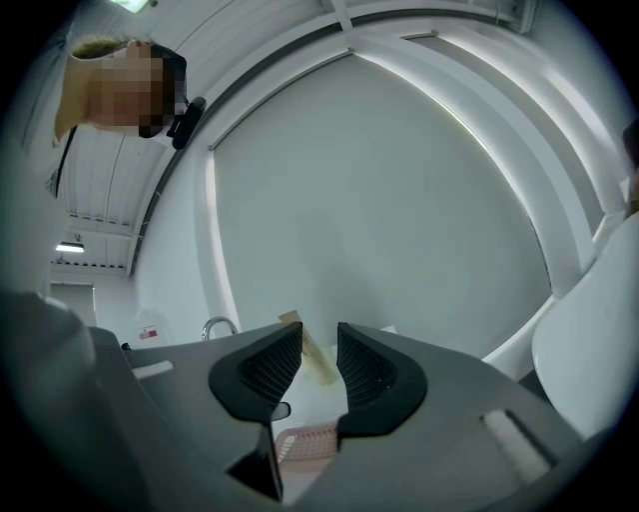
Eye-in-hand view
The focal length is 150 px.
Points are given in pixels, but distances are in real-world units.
Next, the distance between the spot at (303, 198) and the spot at (181, 243). Answer: Approx. 92.0 cm.
Next, the distance between the spot at (331, 381) and the spot at (280, 137). Answer: Approx. 116.7 cm.
Next, the distance between the spot at (356, 281) and the spot at (220, 285). Answer: Approx. 74.7 cm.
What's the depth of the spot at (181, 243) in this frame? Answer: Approx. 83.1 cm.
Is the spot at (303, 198) at a shallower depth than the spot at (441, 337)? Answer: No.
Quick one: depth of the spot at (280, 137)? Answer: Approx. 78.7 cm.
